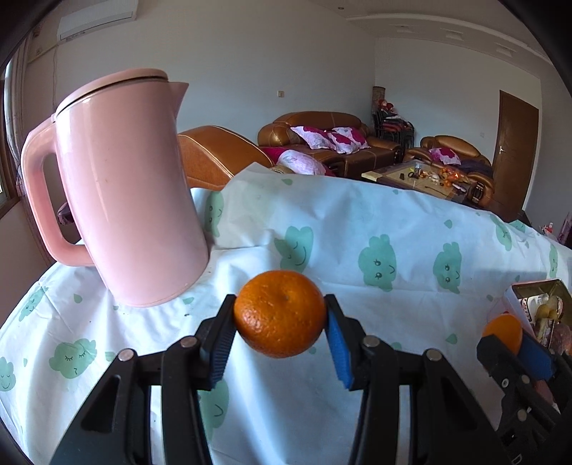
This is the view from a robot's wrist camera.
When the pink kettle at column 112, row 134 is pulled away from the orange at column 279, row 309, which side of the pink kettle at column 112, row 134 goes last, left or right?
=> Right.
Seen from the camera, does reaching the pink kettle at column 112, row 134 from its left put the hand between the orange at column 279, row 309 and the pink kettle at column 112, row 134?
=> No.
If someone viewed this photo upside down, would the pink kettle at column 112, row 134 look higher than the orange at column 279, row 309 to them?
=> No.
